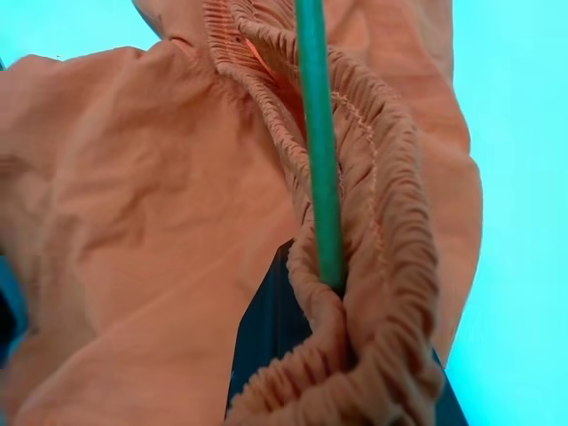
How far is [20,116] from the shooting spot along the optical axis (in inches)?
6.25

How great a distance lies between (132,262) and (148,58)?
93 millimetres

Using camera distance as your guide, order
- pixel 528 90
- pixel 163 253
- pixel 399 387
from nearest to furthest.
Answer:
1. pixel 399 387
2. pixel 163 253
3. pixel 528 90

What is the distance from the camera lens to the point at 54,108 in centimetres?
16.1

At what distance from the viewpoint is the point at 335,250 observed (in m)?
0.066

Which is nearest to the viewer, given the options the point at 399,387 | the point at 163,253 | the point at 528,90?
the point at 399,387

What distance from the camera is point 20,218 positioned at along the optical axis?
156 mm

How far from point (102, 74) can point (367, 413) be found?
0.175 meters

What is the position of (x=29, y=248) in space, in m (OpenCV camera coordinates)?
(-0.114, 0.016, 0.157)

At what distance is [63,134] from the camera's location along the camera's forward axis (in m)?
0.160

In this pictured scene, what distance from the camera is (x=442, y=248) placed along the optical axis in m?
0.134

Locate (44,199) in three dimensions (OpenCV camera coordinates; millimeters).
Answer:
(-106, -6, 157)

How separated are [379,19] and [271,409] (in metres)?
0.165

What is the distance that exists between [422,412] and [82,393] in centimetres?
12.5

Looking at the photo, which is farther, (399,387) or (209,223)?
(209,223)

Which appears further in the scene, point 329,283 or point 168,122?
point 168,122

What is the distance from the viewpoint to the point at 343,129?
77mm

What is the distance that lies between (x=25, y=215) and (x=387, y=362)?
166 mm

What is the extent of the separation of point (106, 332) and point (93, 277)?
0.023 m

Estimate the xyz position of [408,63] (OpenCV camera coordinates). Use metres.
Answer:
(0.059, -0.069, 0.160)

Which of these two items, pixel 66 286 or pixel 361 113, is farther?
pixel 66 286

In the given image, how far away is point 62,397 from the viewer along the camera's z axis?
134 millimetres

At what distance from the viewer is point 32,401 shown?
138 millimetres
